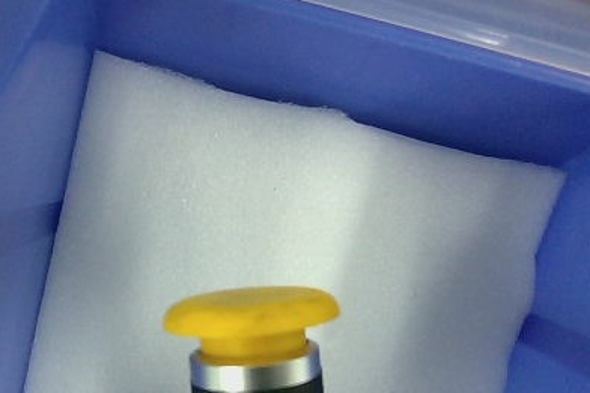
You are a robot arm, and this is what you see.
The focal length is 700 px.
1. Could you tell me how long the yellow-capped button at <252, 325> is in the real world? Measure in cm. Format: JSON
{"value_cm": 4}
2. Where along the depth axis is the yellow-capped button at <252, 325>, counting from the camera? Measure in cm. Format: JSON
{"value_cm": 15}
